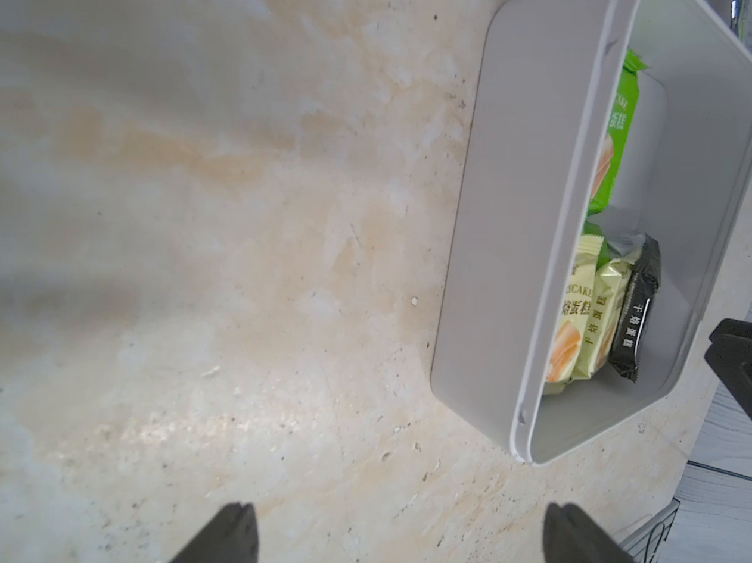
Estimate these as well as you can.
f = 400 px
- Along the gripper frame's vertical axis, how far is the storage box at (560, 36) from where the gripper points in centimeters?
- Up 9.7cm
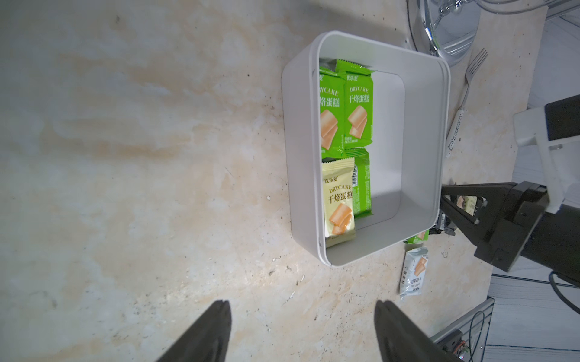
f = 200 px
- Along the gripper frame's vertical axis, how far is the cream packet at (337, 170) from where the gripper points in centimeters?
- Up 1.2cm
